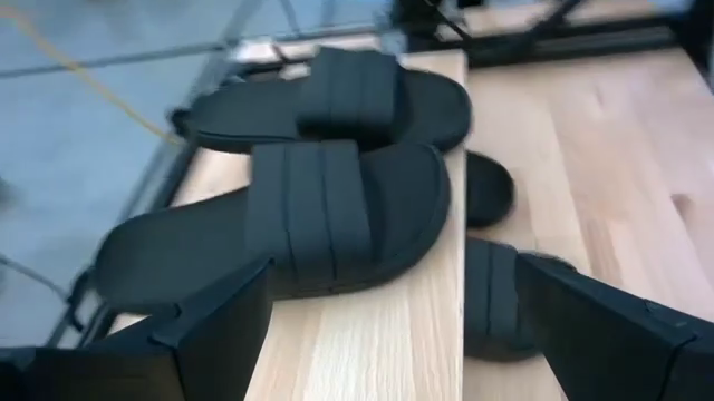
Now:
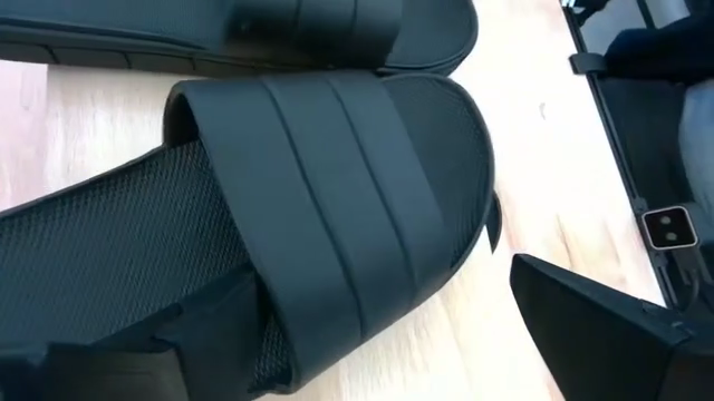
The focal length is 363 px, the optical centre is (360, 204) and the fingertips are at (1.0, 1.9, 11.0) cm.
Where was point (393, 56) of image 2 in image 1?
[407, 136]
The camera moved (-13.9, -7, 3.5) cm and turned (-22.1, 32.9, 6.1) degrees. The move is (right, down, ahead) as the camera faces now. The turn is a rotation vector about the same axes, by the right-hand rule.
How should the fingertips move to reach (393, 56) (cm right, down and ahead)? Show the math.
Same point in image 1: (407, 136)
Lens distortion: small
Corrected for the turn = (407, 136) rotated by (22.1, -32.9, -6.1) degrees = (152, -45)
Disparity in x = 152 − 393 = -241 px
Pixels from centre = 152 − 360 = -208 px
Depth = (focal length × move right − pixels from centre × move ahead) / disparity = (363 × (-13.9) − (-208) × 3.5) / (-241) = (-5045.7 − (-728)) / (-241) = -4317.7 / (-241) = 17.9 cm
Right of the camera = (x − centre x) × depth / focal length = (393 − 360) × 17.9 / 363 = 1.6 cm
Down from the camera = (y − centre y) × depth / focal length = (56 − 204) × 17.9 / 363 = -7.3 cm
Offset = (right, down, depth) − fingertips = (1.6, -7.3, 17.9) − (1.0, 1.9, 11.0) = (0.6, -9.2, 6.9) cm
If I closed now, would that point be between the fingertips? no
